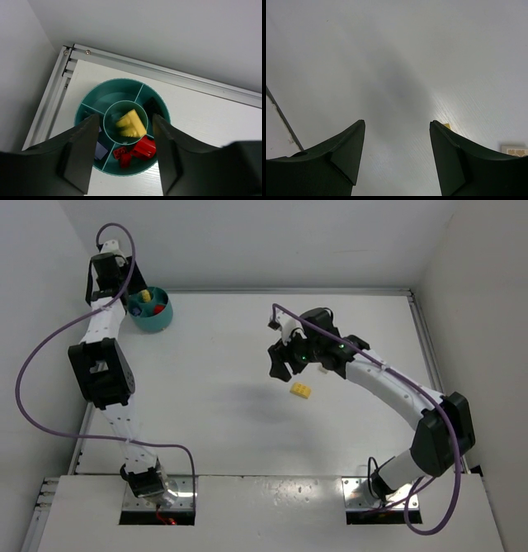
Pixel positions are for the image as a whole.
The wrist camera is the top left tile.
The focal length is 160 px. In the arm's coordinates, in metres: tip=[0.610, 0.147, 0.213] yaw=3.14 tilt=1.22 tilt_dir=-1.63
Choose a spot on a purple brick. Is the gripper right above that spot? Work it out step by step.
Purple brick: at (100, 149)
Going straight down, the gripper lands at: (115, 138)
Error right in the image ≈ -0.026 m
Error up in the image ≈ -0.024 m
Image right, in the arm's axes = (cos(yaw), sin(yaw)) = (cos(3.14), sin(3.14)) = (-1.000, 0.002)
Image up, in the arm's axes = (-sin(yaw), cos(yaw)) = (-0.002, -1.000)
Move = error right · image right + error up · image up = -0.026 · (-1.000, 0.002) + (-0.024) · (-0.002, -1.000) = (0.026, 0.024) m
New position = tip + move = (0.610, 0.147) + (0.026, 0.024) = (0.636, 0.171) m
Distance to move = √(0.026² + 0.024²) = 0.035 m
Lined up (within 0.02 m)? 0.035 ≥ 0.02, so no
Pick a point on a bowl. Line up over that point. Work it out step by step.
Bowl: at (122, 80)
Going straight down, the gripper lands at: (115, 138)
Error right in the image ≈ 0.006 m
Error up in the image ≈ 0.084 m
Image right, in the arm's axes = (cos(yaw), sin(yaw)) = (cos(3.14), sin(3.14)) = (-1.000, 0.002)
Image up, in the arm's axes = (-sin(yaw), cos(yaw)) = (-0.002, -1.000)
Move = error right · image right + error up · image up = 0.006 · (-1.000, 0.002) + 0.084 · (-0.002, -1.000) = (-0.006, -0.084) m
New position = tip + move = (0.610, 0.147) + (-0.006, -0.084) = (0.604, 0.063) m
Distance to move = √((-0.006)² + (-0.084)²) = 0.084 m
Lined up before moving (within 0.02 m)? 0.084 ≥ 0.02, so no
